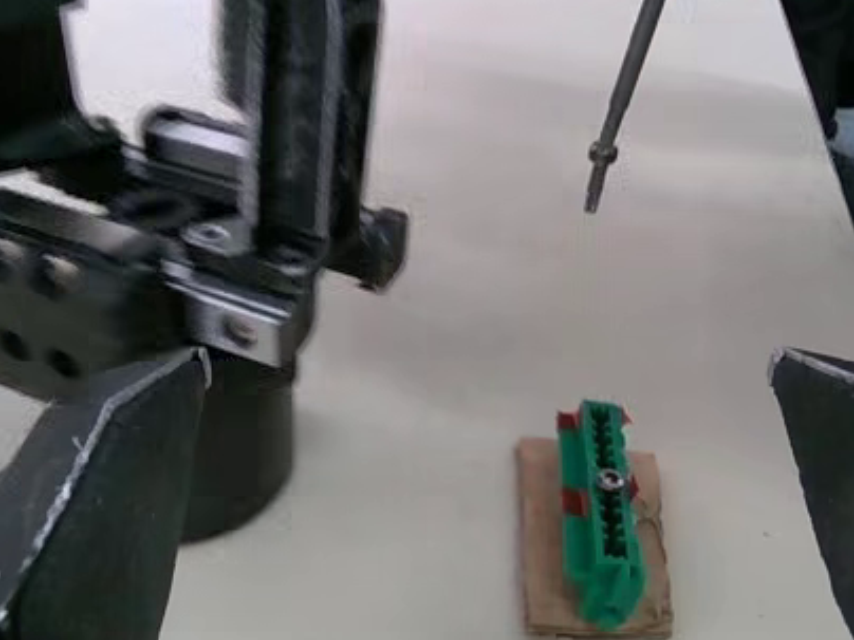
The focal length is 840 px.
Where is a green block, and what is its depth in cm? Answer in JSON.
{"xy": [603, 558], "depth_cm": 14.8}
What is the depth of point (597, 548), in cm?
15.0
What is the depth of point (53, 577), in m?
0.062
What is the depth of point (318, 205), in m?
0.123
